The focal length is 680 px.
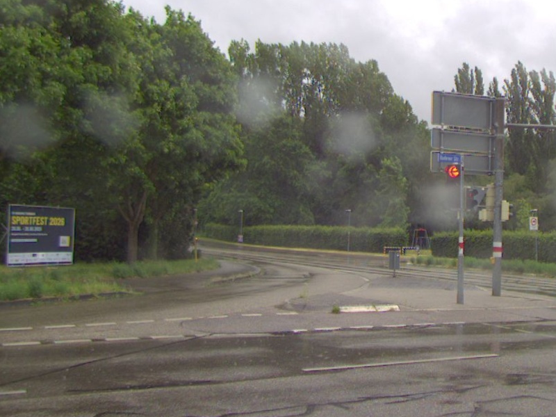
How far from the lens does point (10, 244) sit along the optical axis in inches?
1053

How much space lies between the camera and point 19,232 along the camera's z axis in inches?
1067

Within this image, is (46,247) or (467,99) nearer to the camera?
(467,99)

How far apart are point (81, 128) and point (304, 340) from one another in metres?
12.5

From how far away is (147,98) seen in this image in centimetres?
3564

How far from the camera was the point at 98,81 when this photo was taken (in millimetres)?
25115

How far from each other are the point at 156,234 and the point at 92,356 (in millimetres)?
15218

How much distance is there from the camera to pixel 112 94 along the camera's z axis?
23.4 metres

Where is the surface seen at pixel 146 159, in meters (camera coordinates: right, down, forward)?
(-5.75, -2.09, 31.91)

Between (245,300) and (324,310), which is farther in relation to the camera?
(245,300)

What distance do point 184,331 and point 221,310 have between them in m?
2.70

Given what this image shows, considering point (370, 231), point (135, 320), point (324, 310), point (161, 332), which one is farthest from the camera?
point (370, 231)

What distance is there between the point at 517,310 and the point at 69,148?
20765 millimetres

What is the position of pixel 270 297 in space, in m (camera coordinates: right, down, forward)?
(-0.16, 2.11, 16.91)

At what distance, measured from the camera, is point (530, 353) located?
8.87 metres

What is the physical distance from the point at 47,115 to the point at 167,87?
8650 mm

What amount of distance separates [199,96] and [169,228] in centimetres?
1541

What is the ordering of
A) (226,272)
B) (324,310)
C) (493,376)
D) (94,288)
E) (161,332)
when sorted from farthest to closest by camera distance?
(226,272), (493,376), (94,288), (324,310), (161,332)

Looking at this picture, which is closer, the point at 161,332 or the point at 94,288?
the point at 161,332

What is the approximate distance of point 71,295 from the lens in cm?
1830

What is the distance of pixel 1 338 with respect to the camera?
10.8 m

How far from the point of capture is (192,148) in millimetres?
28997

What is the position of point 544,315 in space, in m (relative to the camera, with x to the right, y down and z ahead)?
(5.54, 2.13, 13.59)
